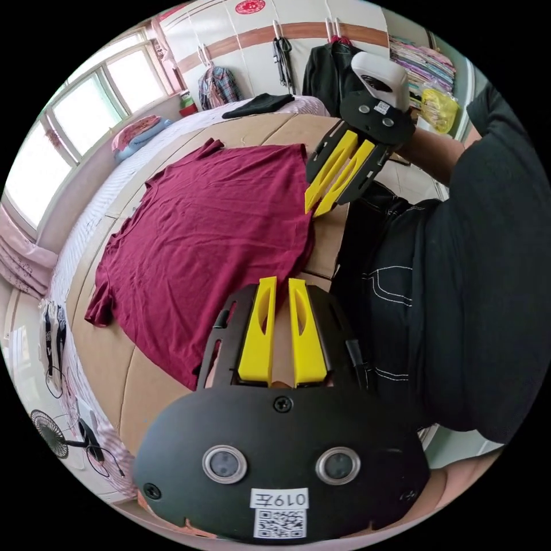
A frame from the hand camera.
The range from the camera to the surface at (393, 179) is 1108 mm.
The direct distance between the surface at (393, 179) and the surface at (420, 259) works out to 1590 mm.
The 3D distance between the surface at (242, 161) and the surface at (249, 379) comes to 422 mm.
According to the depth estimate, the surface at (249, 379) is 61 mm from the camera.
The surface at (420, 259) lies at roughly 159 mm from the camera.
